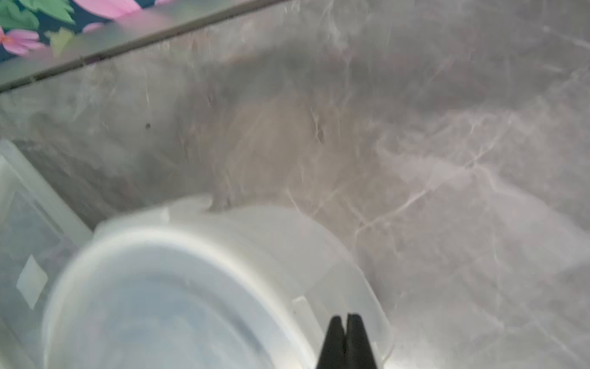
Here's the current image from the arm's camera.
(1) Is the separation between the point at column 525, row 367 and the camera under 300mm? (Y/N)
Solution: Y
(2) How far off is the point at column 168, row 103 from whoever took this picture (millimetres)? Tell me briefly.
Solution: Estimated at 234mm.
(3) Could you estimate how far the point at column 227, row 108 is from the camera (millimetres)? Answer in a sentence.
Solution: It's roughly 212mm from the lens.
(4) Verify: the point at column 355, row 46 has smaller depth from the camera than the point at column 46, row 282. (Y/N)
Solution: Y
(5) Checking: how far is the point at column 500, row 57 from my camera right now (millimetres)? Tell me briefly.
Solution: Approximately 140mm.
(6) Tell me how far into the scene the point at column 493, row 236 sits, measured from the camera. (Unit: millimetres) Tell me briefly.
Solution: Maybe 147mm.
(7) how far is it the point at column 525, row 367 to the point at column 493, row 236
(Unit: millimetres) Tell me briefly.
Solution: Approximately 67mm.
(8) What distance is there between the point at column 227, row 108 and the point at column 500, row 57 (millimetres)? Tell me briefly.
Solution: Best guess: 174mm.
